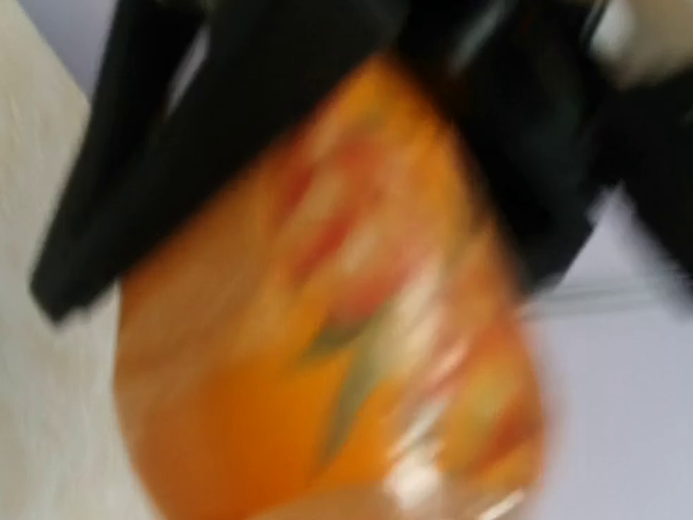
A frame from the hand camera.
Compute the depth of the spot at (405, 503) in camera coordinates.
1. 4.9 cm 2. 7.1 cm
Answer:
2.
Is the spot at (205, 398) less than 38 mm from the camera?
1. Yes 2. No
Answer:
2.
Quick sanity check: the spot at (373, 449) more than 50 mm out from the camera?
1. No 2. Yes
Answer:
2.
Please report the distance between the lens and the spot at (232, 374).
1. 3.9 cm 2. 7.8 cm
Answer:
2.
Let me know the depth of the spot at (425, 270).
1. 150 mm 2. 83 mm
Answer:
2.
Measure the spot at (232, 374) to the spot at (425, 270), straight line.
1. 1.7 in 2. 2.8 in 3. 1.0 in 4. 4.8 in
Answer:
3.
